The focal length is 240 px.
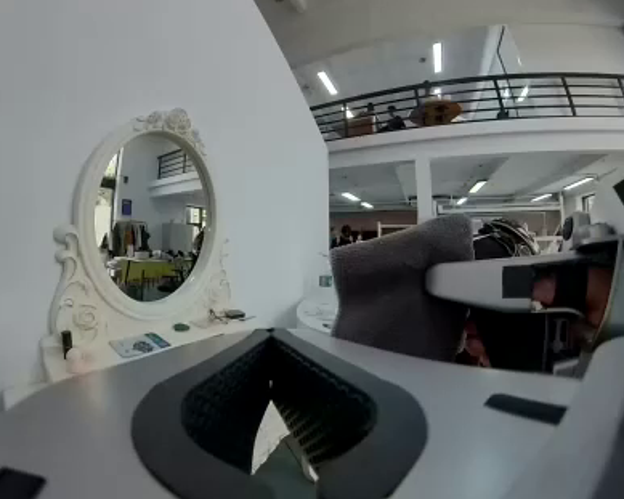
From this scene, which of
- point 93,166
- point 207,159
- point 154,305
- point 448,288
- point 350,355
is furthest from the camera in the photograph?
point 207,159

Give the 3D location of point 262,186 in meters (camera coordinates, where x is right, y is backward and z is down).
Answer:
(-0.247, -1.167, -0.314)

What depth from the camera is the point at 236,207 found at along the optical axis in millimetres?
989

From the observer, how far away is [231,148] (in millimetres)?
935

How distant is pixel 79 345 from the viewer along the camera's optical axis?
43.2cm

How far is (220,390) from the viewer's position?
0.243 ft

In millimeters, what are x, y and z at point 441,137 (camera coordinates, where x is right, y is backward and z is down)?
(1995, -3252, -1601)

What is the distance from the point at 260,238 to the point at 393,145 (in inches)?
127.61

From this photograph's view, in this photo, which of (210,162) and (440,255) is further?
(210,162)

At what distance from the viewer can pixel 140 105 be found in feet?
1.72

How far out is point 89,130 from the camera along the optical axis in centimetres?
40.7

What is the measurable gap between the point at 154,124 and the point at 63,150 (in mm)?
292

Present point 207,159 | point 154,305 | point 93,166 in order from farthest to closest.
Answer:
point 207,159
point 154,305
point 93,166

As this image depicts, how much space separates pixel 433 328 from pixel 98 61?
886 millimetres

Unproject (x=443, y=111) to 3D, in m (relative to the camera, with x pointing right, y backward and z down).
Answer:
(2.317, -3.556, -2.237)

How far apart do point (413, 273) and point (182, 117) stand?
83.1 cm

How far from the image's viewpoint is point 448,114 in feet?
11.62

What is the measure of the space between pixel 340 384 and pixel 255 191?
1127 millimetres

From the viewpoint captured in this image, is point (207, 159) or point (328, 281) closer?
point (207, 159)

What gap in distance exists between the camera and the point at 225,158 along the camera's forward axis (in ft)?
2.96

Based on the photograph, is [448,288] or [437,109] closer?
[448,288]

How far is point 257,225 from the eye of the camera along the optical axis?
1147 mm

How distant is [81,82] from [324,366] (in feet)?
2.58
